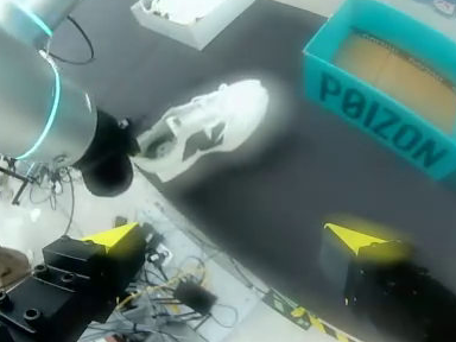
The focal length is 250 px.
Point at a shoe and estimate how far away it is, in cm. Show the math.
Pixel: (217, 121)
Endpoints: (189, 102), (212, 152)
Size in pixels = √((212 - 189)² + (152 - 102)²) = 55 px
Physical size ≈ 10.4 cm
Distance = focal length × physical size / size in pixels = 250 × 10.4 / 55 = 47.3 cm
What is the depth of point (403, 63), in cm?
56.4
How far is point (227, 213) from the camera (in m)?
0.531
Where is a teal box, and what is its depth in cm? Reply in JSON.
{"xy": [392, 122], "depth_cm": 42.5}
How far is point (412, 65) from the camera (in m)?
0.554
